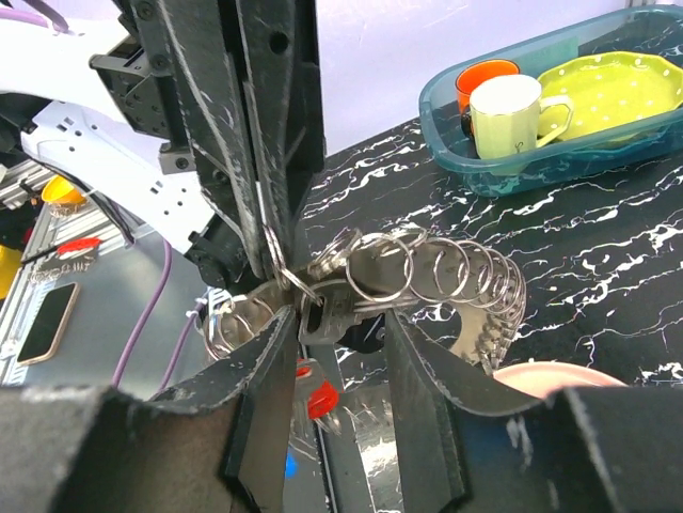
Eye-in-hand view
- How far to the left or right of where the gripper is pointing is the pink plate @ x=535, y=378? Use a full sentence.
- In the left-right direction, the pink plate @ x=535, y=378 is displaced from the claw by 18.5 centimetres right.
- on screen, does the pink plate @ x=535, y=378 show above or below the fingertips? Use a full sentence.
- In the image, the pink plate @ x=535, y=378 is below the fingertips.
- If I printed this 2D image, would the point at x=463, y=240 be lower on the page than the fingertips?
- No.
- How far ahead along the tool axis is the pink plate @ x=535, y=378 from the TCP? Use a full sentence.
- Ignoring sideways offset, the pink plate @ x=535, y=378 is ahead of the fingertips along the tool axis by 9.0 centimetres.
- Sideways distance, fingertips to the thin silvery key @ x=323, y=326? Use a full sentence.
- The left/right gap between the gripper fingers and the thin silvery key @ x=323, y=326 measures 0.6 centimetres left.
